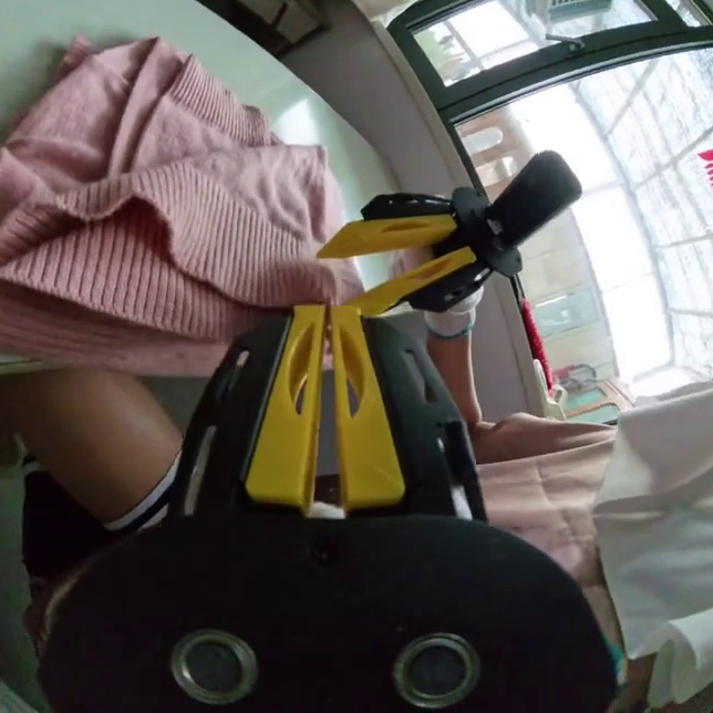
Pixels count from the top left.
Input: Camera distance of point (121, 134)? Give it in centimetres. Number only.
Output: 11.7
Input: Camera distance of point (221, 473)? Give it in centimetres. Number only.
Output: 6.6
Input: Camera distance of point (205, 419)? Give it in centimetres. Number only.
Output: 7.6
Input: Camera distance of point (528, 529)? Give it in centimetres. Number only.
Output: 20.5
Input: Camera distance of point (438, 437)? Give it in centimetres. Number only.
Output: 7.7
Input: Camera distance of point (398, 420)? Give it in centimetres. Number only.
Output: 8.0
